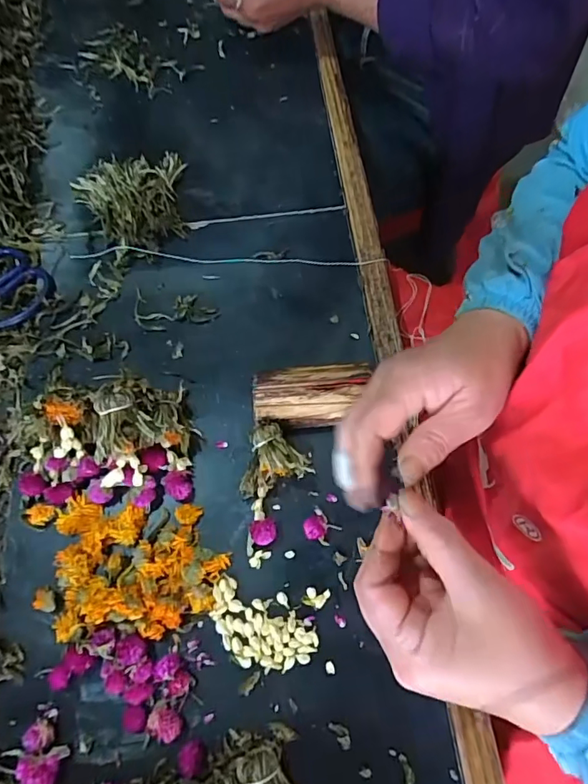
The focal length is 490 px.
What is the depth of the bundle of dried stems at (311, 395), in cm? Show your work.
Edge pixels: (252, 384), (371, 375)
Actual size ≈ 9.8 cm
Apparent size = sqrt((371 - 252)^2 + (384 - 375)^2) = 119 px
Depth = focal length * actual size / apparent size = 490 * 9.8 / 119 = 40.4 cm
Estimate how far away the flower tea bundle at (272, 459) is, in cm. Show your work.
Edge pixels: (264, 421), (264, 497)
Actual size ≈ 6.0 cm
Apparent size = 497 - 421 = 76 px
Depth = focal length * actual size / apparent size = 490 * 6.0 / 76 = 38.7 cm
